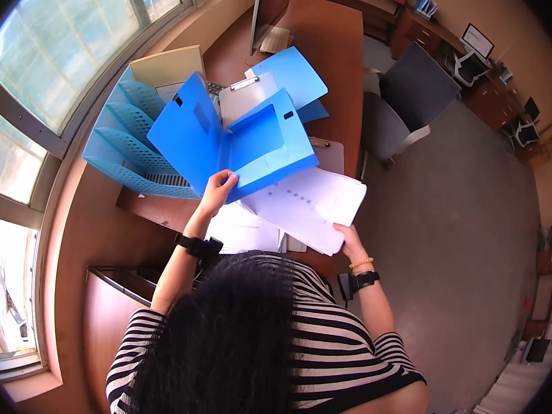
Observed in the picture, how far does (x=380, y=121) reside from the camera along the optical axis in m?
1.32

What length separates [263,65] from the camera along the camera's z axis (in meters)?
0.70

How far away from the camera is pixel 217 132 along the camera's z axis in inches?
24.40

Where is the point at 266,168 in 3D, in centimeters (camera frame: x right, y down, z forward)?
(-2.0, -8.2, 44.0)

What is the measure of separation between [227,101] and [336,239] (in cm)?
62.0

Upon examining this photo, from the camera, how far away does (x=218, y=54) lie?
97.1 centimetres

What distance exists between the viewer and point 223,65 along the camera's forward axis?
111.0cm

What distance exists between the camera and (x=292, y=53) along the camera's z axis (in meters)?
0.65

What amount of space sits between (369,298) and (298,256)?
0.26 metres

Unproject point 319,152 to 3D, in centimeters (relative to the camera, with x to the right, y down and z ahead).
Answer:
(14.9, -18.5, 69.0)

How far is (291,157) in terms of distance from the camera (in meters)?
0.42

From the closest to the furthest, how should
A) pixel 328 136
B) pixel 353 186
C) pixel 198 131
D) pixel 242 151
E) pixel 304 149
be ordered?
pixel 304 149 < pixel 198 131 < pixel 353 186 < pixel 242 151 < pixel 328 136

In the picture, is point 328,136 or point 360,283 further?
point 328,136

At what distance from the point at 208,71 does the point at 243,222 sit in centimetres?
99.4

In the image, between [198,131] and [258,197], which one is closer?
[198,131]

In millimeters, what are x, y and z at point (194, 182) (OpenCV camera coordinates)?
(-184, -56, 452)

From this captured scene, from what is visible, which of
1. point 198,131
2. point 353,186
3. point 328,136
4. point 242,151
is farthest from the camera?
point 328,136

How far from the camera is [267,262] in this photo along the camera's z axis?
0.37m

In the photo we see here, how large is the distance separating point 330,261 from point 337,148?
39.0cm

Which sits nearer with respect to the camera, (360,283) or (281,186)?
(360,283)

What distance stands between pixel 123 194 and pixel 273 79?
70.2 centimetres

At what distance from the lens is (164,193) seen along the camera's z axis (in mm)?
621

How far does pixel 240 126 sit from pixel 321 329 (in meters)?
0.64
